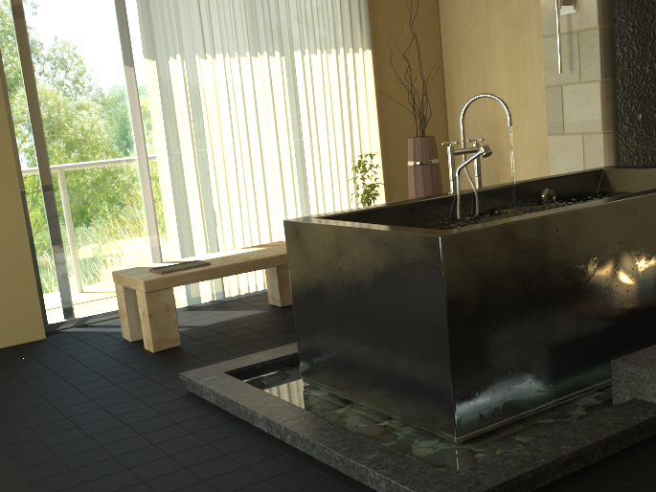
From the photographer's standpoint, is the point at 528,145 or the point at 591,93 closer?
the point at 591,93

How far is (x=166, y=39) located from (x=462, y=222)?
261 centimetres

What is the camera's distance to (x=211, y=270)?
4.79 m

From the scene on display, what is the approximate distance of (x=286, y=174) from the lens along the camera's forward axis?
6.02 meters

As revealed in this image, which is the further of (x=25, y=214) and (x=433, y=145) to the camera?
(x=433, y=145)

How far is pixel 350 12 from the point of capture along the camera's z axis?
6.21 meters

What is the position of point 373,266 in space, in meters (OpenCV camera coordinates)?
(0.17, 0.08, 3.14)

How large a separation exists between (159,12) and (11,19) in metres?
0.86

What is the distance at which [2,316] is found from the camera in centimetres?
515

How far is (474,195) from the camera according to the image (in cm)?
411

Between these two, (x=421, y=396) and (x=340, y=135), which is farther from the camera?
(x=340, y=135)

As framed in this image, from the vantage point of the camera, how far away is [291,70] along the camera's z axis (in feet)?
19.7

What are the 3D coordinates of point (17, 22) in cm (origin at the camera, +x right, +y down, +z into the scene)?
(-183, -132, 525)

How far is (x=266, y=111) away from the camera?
233 inches

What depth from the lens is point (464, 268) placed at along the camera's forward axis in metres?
2.83

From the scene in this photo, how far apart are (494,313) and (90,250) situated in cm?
338

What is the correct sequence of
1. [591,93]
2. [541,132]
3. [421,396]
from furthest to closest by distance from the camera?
1. [541,132]
2. [591,93]
3. [421,396]

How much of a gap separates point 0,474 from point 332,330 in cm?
134

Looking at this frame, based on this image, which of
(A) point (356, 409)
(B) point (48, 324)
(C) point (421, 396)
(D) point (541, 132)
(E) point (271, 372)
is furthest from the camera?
(D) point (541, 132)

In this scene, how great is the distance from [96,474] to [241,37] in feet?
11.5

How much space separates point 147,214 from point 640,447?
3.84 metres

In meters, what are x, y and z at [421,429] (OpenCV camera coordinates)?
(0.34, 0.67, 3.05)

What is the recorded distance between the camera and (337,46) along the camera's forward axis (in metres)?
6.17
